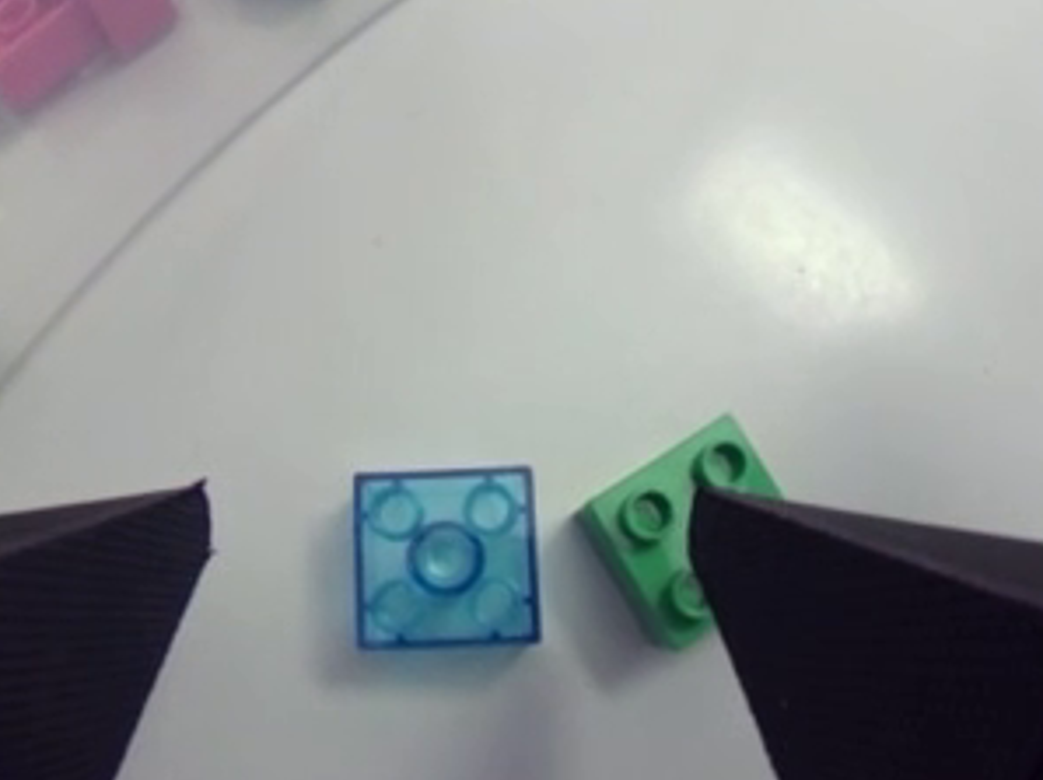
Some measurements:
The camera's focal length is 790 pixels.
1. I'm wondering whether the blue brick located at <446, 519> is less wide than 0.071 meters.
Yep.
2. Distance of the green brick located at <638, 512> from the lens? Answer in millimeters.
Estimated at 130 millimeters.
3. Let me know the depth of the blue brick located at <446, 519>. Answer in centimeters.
The camera is 13.3 centimeters from the blue brick located at <446, 519>.
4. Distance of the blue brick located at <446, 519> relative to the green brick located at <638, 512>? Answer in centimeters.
Looks like 3.3 centimeters.
